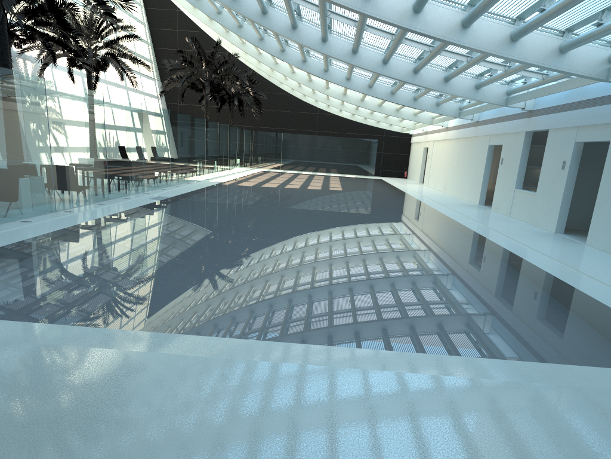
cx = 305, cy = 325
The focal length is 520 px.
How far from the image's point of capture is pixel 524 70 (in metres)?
12.8

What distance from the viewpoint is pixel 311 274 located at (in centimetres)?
746

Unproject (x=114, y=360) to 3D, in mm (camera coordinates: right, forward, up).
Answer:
(-1485, 4053, -261)

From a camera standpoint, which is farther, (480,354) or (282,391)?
(480,354)

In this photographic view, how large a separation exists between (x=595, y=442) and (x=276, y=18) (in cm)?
1567

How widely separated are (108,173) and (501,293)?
36.0ft

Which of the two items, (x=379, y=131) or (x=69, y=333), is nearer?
(x=69, y=333)

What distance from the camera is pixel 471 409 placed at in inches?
144

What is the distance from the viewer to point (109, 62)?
68.4ft

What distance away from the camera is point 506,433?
11.0 ft

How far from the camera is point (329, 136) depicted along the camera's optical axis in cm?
3834

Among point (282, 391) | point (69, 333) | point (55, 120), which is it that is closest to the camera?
point (282, 391)

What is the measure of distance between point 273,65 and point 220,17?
6.33 metres

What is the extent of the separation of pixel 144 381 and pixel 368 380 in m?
1.66

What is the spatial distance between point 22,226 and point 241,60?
33243mm

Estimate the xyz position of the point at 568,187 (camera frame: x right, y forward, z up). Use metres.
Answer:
(6.70, 13.25, 3.54)

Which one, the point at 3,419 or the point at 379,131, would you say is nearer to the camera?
the point at 3,419

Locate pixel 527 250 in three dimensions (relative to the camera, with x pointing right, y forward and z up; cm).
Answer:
(458, 1072, 156)

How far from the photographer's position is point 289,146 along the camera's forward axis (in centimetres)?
3871

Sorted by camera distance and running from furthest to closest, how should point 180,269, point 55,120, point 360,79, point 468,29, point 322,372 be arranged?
1. point 360,79
2. point 55,120
3. point 468,29
4. point 180,269
5. point 322,372

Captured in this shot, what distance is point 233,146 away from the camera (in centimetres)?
3101

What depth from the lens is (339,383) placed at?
3.91 metres

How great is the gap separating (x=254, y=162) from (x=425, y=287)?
3455 cm
